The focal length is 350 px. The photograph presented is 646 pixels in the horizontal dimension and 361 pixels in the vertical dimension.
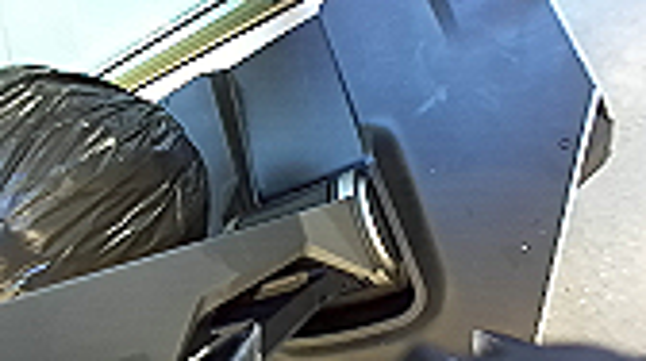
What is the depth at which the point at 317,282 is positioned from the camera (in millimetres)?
270

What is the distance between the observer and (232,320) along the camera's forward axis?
21.6 cm

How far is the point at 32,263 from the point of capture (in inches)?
9.38

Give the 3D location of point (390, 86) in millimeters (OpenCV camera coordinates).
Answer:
(80, -111, 408)

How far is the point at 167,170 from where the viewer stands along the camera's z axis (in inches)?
11.62

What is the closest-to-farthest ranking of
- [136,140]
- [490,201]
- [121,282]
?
[121,282] < [136,140] < [490,201]

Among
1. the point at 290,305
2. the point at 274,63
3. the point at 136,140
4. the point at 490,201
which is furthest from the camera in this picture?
the point at 274,63

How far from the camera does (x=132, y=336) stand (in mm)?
151

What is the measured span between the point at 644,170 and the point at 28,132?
75.3 centimetres

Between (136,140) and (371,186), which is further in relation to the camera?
(371,186)

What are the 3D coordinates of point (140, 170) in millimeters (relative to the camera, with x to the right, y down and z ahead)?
(-146, -8, 278)

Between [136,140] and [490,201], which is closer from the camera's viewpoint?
[136,140]

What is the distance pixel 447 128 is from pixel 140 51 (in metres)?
0.845

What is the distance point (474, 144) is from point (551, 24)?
0.134 m

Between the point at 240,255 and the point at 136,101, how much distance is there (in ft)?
0.669

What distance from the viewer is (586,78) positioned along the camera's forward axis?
32.3cm

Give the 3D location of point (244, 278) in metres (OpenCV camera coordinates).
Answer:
(-0.044, 0.055, 0.194)

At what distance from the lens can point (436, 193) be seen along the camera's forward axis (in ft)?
1.217

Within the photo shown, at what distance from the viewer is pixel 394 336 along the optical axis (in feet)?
1.208

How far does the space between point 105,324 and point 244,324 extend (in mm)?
83

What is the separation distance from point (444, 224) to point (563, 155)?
128mm

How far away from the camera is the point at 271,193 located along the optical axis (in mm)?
497

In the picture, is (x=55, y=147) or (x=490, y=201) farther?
(x=490, y=201)
